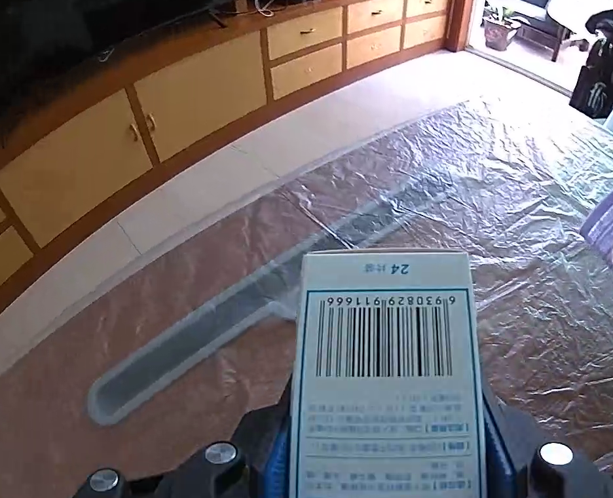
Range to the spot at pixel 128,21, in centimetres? About 126.1 centimetres.
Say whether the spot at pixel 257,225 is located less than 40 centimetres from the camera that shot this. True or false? true
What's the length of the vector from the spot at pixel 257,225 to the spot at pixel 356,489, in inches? 7.8 inches or so.
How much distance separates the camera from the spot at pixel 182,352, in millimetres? Depth: 201 millimetres.
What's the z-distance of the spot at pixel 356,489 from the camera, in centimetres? 7.4 centimetres from the camera.
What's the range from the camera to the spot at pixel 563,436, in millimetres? 149 millimetres from the camera.
